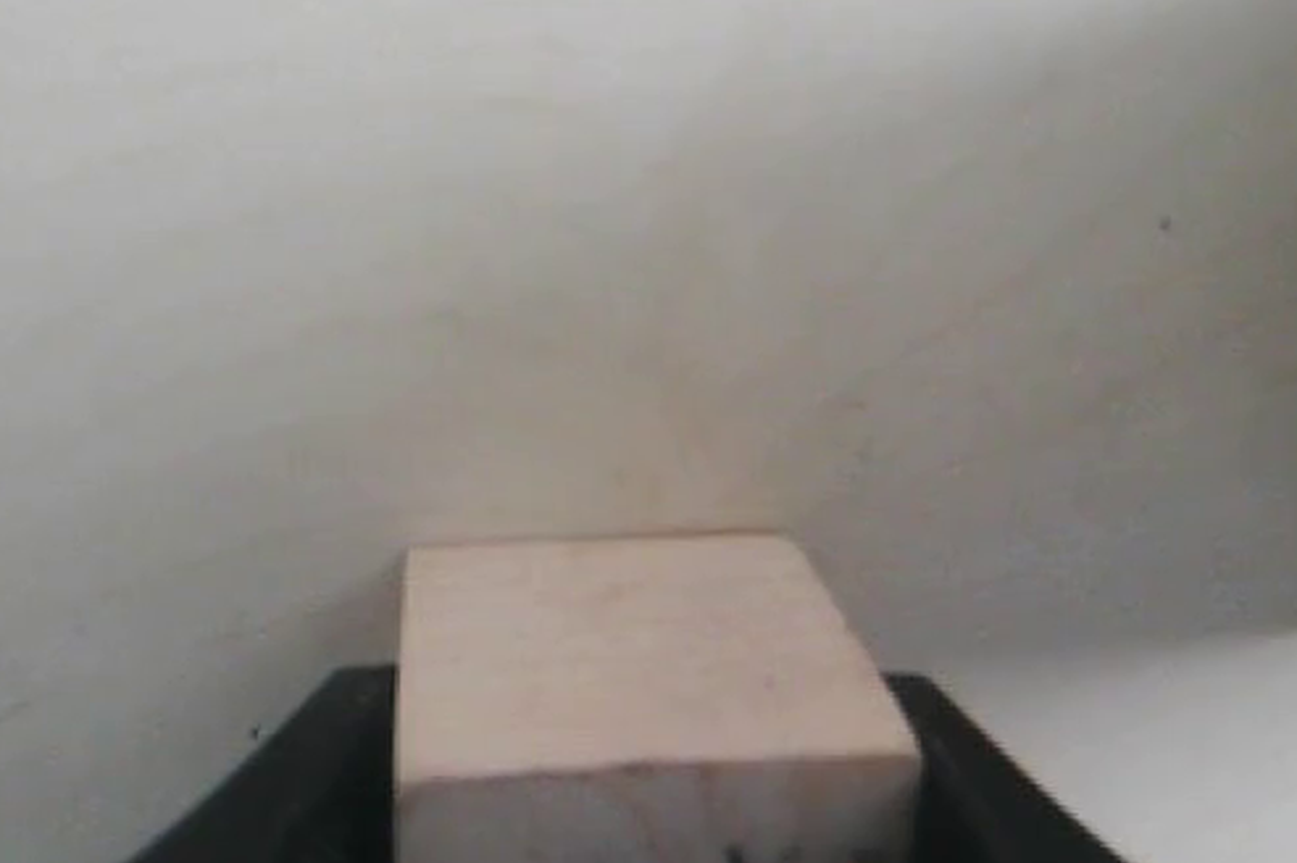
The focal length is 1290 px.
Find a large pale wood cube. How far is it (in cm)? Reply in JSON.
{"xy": [656, 751], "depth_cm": 9.8}
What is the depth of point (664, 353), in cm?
12.6
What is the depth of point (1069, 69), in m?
0.123
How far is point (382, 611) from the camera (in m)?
0.131
